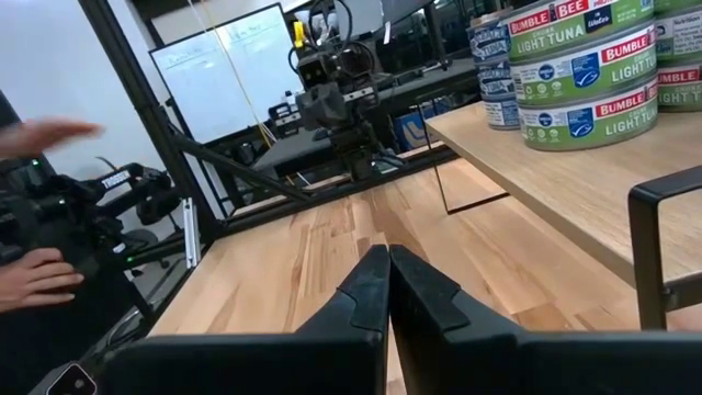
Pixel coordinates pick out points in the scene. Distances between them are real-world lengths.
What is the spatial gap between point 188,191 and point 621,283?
0.738 metres

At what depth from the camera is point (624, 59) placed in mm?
207

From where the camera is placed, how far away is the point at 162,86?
9.976 feet

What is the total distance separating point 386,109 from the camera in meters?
1.019

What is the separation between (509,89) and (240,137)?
3159mm

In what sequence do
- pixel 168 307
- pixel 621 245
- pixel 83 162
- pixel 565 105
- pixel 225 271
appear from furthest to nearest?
pixel 83 162 > pixel 225 271 > pixel 168 307 > pixel 565 105 > pixel 621 245

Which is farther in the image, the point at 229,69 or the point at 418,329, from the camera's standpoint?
the point at 229,69

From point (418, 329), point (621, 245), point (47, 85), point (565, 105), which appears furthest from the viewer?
point (47, 85)

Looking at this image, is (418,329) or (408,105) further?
(408,105)

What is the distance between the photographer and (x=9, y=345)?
1.785 m

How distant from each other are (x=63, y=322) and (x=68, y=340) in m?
0.118

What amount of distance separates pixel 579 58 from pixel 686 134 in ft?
0.244

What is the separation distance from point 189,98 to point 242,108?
478mm

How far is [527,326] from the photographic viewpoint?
304mm

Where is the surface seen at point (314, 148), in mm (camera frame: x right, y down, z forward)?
(-133, -150, 1078)

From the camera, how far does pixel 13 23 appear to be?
7.535 feet

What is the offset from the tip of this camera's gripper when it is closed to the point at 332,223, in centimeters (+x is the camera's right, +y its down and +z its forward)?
(-5.7, 2.7, 54.8)

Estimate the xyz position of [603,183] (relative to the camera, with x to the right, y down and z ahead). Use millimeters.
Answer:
(131, -8, 189)

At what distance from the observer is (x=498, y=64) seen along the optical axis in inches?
12.01

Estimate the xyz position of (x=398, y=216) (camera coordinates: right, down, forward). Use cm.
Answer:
(6.6, 3.0, 59.1)

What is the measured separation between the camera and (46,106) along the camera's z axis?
240.4cm

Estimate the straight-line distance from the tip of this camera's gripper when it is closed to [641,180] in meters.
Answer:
0.153

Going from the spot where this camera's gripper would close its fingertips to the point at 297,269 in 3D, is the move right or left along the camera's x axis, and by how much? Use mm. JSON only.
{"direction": "left", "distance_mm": 102}

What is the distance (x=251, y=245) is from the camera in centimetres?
69.4

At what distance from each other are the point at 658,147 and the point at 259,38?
315.1 centimetres

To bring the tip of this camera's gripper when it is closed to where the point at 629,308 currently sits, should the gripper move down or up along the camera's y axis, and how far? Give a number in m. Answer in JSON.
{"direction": "down", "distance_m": 0.071}

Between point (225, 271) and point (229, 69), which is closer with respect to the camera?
point (225, 271)
